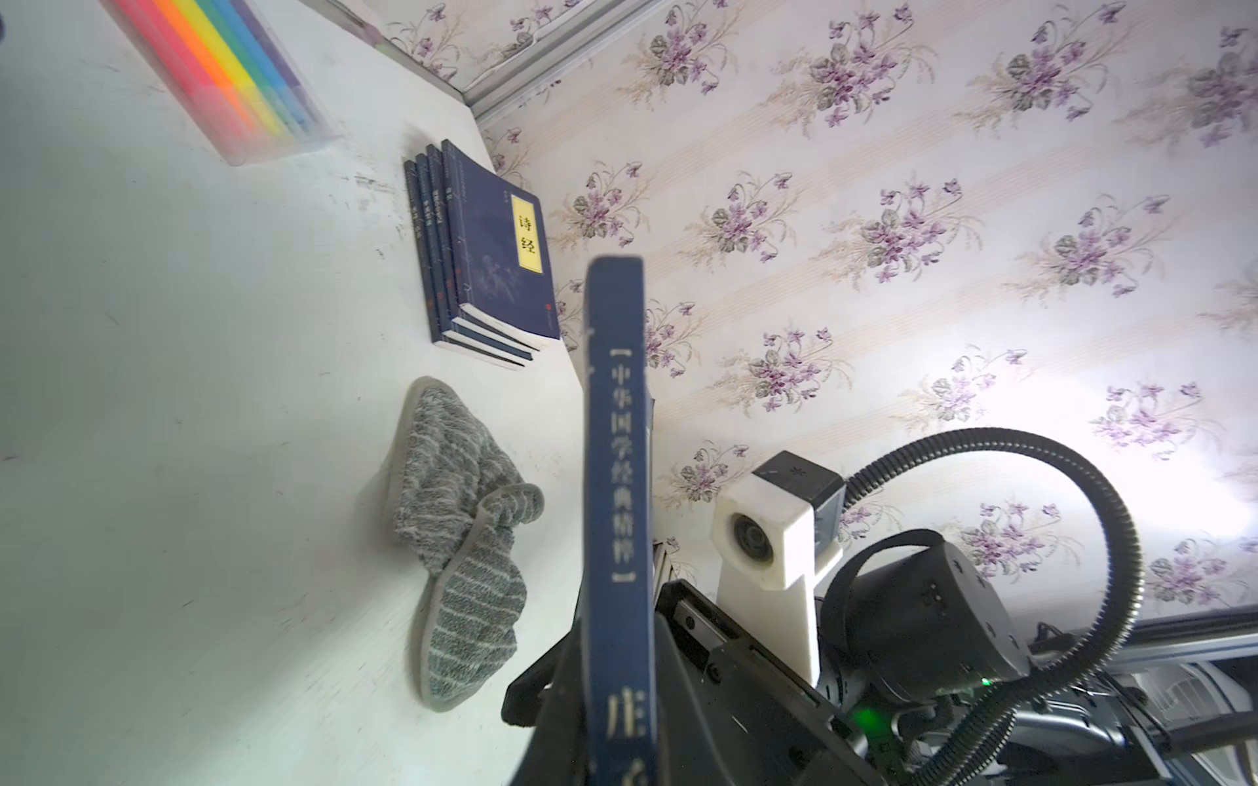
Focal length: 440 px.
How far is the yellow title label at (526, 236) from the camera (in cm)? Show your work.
Physical size ≈ 8.6 cm
Opposite edges: (522, 200), (531, 271)
Apparent size = √((531 − 522)² + (271 − 200)²) = 72 px
Distance from the camera = focal length × physical size ÷ apparent size = 440 × 8.6 ÷ 72 = 52.6 cm
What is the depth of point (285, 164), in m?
0.314
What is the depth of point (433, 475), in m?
0.337
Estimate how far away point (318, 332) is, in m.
0.295
